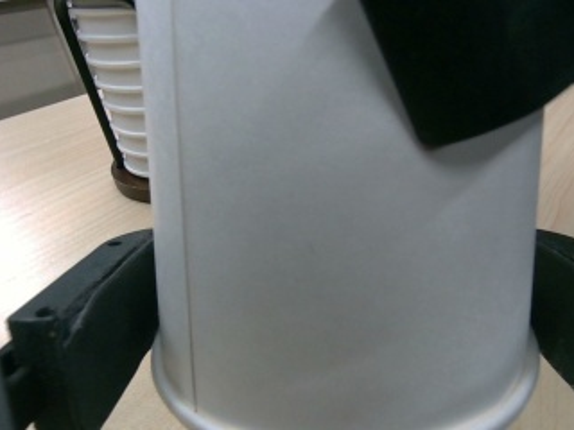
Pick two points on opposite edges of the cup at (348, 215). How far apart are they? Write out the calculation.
Physical span ≈ 6.4 cm
Edge pixels: (155, 215), (535, 215)
Span in pixels = 535 − 155 = 380 px
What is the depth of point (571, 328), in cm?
7.3
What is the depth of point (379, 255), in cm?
5.6
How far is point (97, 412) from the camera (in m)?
0.067
